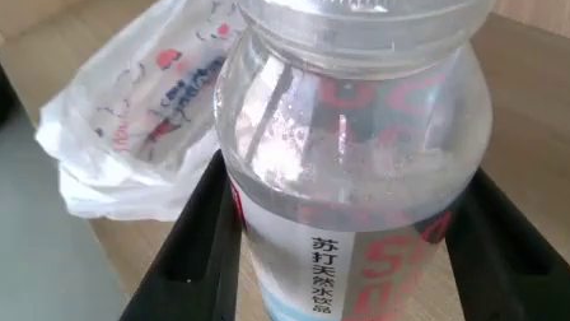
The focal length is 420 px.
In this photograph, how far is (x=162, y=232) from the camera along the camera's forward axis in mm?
380

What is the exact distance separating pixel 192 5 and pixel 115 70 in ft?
0.365

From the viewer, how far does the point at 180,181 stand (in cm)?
35.3

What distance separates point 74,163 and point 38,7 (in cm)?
52.4

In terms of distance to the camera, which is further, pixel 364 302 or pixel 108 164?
pixel 108 164

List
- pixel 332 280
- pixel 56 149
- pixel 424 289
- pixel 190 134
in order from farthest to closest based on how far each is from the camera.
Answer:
pixel 190 134, pixel 56 149, pixel 424 289, pixel 332 280

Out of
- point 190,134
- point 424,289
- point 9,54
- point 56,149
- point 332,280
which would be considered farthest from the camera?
point 9,54

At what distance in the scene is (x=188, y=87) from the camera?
0.498 m

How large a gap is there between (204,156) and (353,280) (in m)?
0.273

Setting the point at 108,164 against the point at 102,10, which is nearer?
the point at 108,164

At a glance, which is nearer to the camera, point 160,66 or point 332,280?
point 332,280

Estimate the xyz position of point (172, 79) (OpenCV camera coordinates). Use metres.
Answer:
(-0.128, -0.093, 0.485)

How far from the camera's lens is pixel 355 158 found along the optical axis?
0.075m

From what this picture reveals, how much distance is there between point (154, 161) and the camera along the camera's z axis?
0.441 m

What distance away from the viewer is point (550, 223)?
0.943 feet

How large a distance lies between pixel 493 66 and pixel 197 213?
0.386 metres

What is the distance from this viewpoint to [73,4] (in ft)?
2.489

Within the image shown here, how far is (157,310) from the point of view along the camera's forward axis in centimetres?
7.7

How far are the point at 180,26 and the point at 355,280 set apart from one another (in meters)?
0.430

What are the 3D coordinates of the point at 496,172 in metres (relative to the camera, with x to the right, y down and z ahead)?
(0.171, 0.010, 0.325)

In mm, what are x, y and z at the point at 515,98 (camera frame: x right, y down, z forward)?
(208, -56, 364)

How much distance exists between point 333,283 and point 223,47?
446mm

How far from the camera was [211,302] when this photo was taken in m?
0.078
